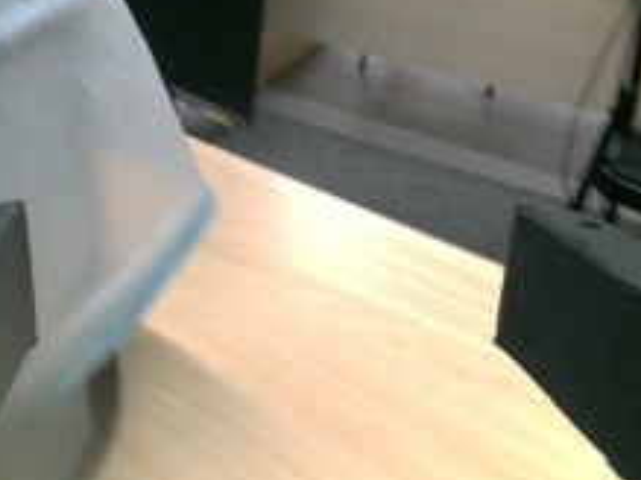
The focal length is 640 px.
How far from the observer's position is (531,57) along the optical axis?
1.611 m

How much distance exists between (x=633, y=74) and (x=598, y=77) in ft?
1.707

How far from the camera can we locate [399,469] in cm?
37.9

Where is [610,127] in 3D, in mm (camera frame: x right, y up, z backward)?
(477, 193, -1153)

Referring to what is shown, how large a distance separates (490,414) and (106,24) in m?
0.319

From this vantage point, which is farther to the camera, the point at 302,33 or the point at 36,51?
the point at 302,33

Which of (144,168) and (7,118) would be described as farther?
(144,168)

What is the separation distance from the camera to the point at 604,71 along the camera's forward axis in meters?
1.560

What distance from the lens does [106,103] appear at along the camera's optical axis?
228mm

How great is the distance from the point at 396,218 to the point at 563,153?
1.890 feet

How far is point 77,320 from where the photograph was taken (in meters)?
0.251

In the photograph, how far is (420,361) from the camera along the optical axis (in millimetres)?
439

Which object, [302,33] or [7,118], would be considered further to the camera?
[302,33]

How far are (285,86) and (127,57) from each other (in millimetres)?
1937

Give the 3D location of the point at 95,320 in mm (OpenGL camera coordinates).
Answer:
(-95, -34, -258)

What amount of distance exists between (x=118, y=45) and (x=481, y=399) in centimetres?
30.8

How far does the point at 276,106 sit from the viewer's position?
2.016 meters

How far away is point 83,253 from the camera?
242mm

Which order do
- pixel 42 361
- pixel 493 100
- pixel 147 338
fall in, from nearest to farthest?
pixel 42 361
pixel 147 338
pixel 493 100

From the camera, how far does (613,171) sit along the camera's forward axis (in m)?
1.088

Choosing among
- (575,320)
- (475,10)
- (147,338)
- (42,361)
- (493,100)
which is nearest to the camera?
(575,320)

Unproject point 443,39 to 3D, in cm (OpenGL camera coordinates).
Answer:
(30.9, 51.9, -168.5)

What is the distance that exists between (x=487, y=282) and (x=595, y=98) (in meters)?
1.274
